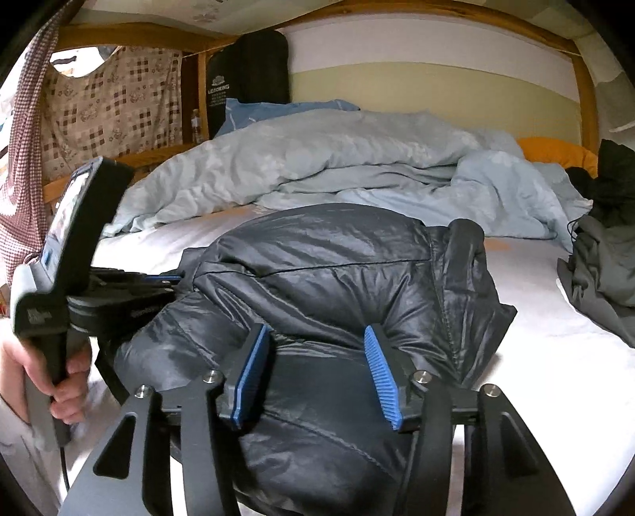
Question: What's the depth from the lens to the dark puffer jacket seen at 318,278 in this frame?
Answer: Around 5 inches.

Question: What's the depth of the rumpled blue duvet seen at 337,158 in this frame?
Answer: Around 22 inches.

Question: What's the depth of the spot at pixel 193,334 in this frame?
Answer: Around 5 inches.

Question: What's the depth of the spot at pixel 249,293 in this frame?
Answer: Around 5 inches.

